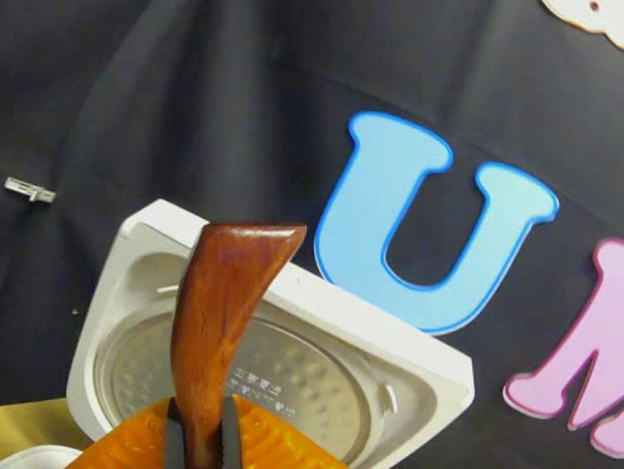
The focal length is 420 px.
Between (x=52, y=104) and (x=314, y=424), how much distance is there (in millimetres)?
811

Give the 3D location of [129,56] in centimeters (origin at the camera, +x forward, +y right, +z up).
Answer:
(65.8, -33.1, 39.0)

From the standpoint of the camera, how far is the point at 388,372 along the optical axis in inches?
8.81

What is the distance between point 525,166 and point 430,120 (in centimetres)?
17.1

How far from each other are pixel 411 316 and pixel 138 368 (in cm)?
43.2

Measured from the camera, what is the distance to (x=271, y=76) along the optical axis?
0.640 meters

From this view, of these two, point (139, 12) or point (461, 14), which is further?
point (139, 12)

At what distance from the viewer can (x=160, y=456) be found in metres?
0.093

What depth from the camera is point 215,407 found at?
0.375 feet

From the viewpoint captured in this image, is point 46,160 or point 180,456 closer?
point 180,456

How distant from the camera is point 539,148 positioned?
55.9 centimetres

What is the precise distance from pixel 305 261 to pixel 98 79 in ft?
1.890

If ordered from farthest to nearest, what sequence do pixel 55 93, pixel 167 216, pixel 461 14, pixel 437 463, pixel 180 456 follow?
1. pixel 55 93
2. pixel 461 14
3. pixel 437 463
4. pixel 167 216
5. pixel 180 456

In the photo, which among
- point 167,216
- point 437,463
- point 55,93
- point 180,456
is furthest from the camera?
point 55,93

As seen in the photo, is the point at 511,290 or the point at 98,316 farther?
the point at 511,290

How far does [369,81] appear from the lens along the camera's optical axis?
0.616m

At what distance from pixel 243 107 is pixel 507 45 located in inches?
19.09

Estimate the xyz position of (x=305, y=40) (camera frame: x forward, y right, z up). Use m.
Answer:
(0.629, 0.008, 0.370)

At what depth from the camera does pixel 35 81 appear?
62.9 centimetres

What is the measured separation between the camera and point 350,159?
24.60 inches

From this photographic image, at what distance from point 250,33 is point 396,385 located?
2.159 ft

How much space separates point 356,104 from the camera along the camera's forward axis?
2.034 ft

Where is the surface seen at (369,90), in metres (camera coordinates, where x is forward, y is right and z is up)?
(0.616, 0.103, 0.255)
